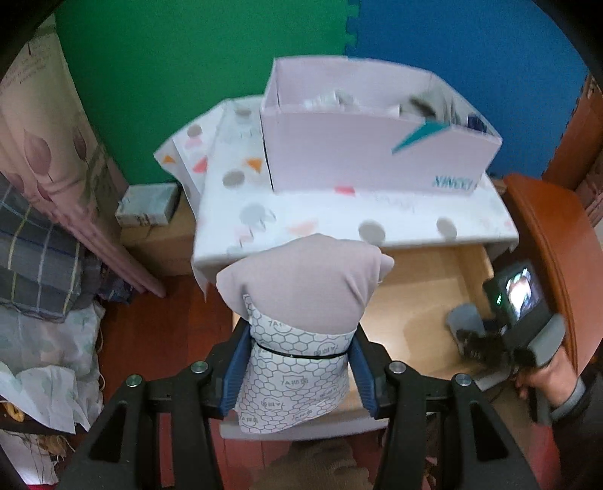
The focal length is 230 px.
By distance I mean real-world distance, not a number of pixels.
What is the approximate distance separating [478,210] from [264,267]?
323mm

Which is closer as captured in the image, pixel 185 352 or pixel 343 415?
pixel 343 415

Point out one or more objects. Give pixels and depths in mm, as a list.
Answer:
- tabletop [338, 218]: 249 mm
- drawer [421, 287]: 349 mm

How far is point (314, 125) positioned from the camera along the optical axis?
0.186 m

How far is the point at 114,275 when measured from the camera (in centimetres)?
56.7

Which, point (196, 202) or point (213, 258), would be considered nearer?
point (213, 258)

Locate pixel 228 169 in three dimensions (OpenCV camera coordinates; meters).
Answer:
(-0.094, -0.122, 0.290)

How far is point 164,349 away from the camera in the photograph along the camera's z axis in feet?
1.983

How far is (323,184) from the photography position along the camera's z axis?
259 mm

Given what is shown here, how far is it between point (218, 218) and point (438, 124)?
26.0cm

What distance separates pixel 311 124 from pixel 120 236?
612mm

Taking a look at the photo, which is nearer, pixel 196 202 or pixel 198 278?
pixel 198 278

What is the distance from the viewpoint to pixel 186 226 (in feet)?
1.734

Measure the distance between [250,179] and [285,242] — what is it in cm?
10.5

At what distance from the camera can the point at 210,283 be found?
0.695 metres

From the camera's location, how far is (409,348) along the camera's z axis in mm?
308

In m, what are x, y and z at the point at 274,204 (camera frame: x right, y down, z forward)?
(-0.027, -0.063, 0.261)

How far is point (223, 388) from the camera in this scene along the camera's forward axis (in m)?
0.063
